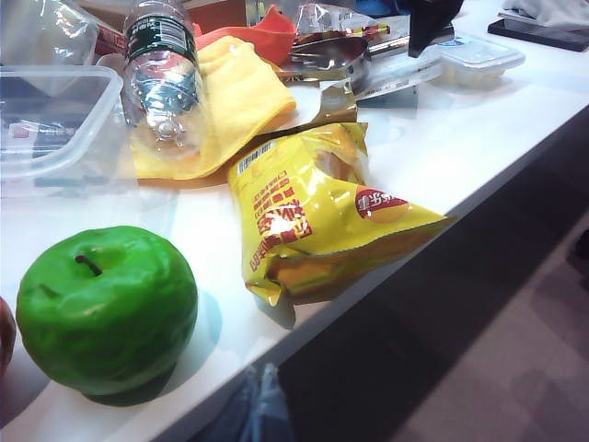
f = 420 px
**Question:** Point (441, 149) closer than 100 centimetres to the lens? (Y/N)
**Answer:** Y

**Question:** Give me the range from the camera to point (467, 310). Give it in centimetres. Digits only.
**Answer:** 115.1

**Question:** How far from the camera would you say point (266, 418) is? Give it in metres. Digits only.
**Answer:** 0.078

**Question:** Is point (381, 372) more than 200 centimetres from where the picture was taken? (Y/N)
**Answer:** N

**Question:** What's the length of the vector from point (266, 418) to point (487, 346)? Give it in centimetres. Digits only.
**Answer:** 112.9

